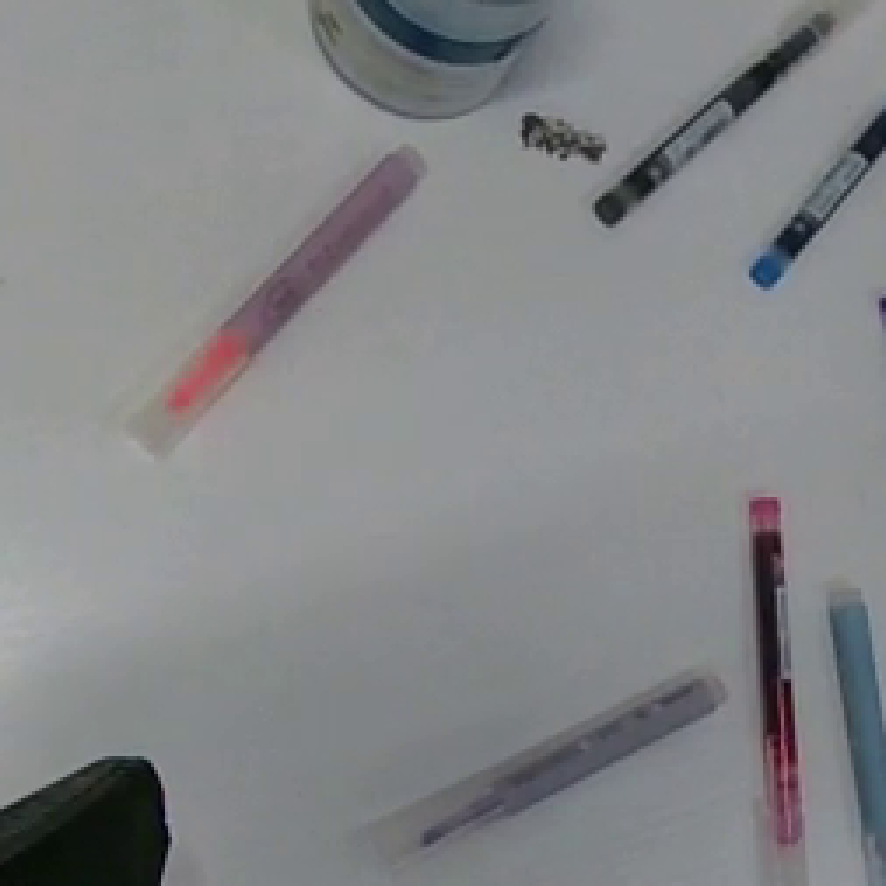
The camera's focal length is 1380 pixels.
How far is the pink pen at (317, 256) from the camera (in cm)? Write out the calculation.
True size ≈ 11.7 cm
Endpoints: (143, 442), (414, 154)
Size in pixels = √((414 − 143)² + (442 − 154)²) = 395 px
Depth = focal length × true size ÷ size in pixels = 1380 × 11.7 ÷ 395 = 40.9 cm
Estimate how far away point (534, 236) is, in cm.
42.5
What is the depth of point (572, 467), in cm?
42.5
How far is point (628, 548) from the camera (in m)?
0.430
